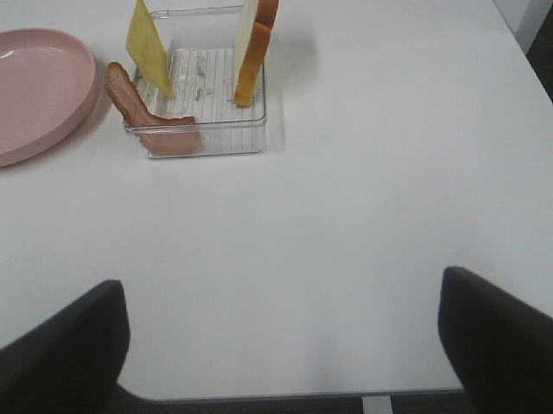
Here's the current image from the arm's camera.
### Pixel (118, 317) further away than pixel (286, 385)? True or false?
False.

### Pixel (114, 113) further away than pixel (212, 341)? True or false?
True.

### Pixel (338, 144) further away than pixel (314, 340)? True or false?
True.

